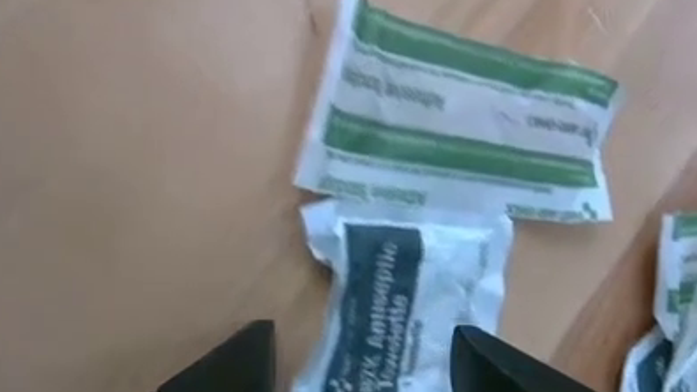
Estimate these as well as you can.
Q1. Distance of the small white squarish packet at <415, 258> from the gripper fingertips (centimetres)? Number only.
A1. 2.6

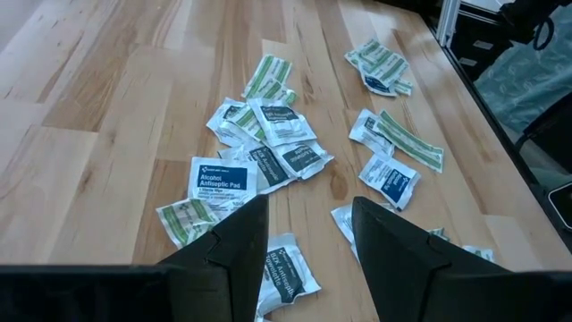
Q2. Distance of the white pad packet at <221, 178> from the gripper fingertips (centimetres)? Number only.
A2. 13.2

